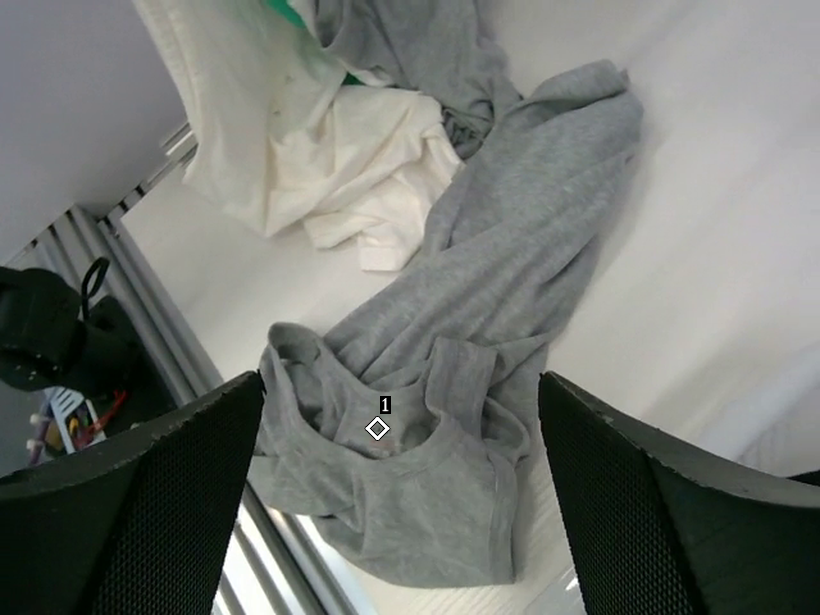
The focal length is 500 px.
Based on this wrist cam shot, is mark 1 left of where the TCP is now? yes
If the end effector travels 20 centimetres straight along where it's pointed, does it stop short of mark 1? no
